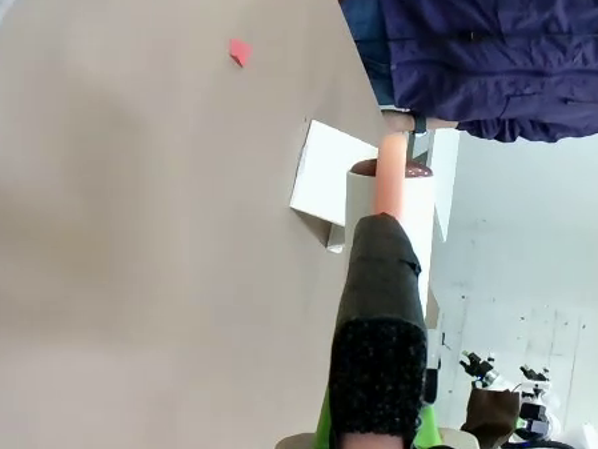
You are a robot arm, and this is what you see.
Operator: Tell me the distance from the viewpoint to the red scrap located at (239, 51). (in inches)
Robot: 14in.
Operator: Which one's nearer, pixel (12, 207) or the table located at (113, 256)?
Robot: Pixel (12, 207).
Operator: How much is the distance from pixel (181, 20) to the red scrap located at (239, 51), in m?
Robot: 0.07m.
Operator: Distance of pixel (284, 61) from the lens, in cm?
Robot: 44cm.
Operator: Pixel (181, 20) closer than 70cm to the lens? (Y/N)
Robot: Y.
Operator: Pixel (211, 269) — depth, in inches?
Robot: 14in.
